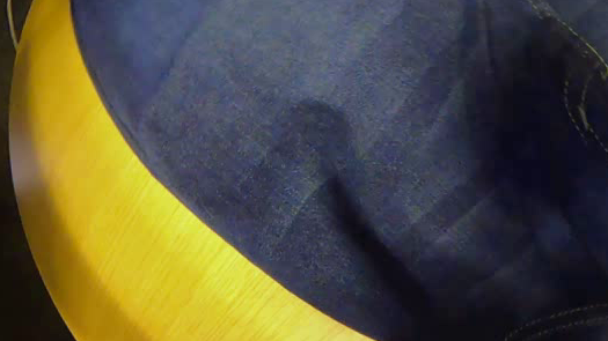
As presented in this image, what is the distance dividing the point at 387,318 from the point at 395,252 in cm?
2.8

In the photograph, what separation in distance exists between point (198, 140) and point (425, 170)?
100 millimetres

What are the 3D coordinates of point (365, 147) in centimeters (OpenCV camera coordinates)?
(2.2, -0.9, 13.0)

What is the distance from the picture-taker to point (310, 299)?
134mm

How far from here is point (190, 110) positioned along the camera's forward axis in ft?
0.548

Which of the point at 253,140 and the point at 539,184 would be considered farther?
the point at 253,140

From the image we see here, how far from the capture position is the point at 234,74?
15.7 cm

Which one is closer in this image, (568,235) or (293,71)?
(568,235)

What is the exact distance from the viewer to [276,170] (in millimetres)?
142

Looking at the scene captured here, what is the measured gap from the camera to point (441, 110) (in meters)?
0.122

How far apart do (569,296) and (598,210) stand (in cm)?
3.7

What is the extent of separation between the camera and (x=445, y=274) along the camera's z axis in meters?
0.115

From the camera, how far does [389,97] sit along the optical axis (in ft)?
0.418

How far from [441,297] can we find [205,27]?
0.567 feet

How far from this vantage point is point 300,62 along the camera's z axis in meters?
0.143

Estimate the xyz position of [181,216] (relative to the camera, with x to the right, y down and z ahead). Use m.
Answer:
(-0.063, 0.023, 0.177)

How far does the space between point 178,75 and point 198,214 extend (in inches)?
2.95

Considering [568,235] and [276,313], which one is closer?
[568,235]

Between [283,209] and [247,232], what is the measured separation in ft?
0.067

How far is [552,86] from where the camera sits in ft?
0.363

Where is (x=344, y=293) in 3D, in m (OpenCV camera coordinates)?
(0.012, 0.049, 0.127)
